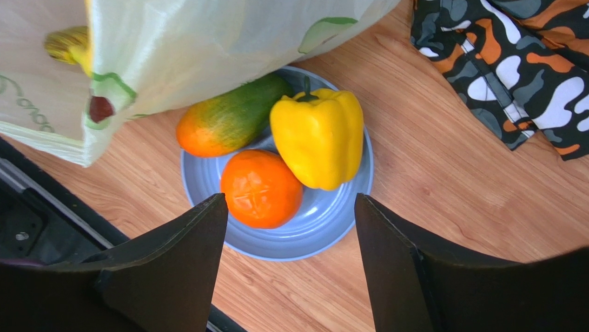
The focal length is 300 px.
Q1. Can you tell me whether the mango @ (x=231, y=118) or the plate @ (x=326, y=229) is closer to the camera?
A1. The mango

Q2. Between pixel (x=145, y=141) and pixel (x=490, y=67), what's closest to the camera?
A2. Pixel (x=490, y=67)

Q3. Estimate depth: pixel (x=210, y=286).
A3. About 118 mm

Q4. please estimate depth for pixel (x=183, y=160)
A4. About 316 mm

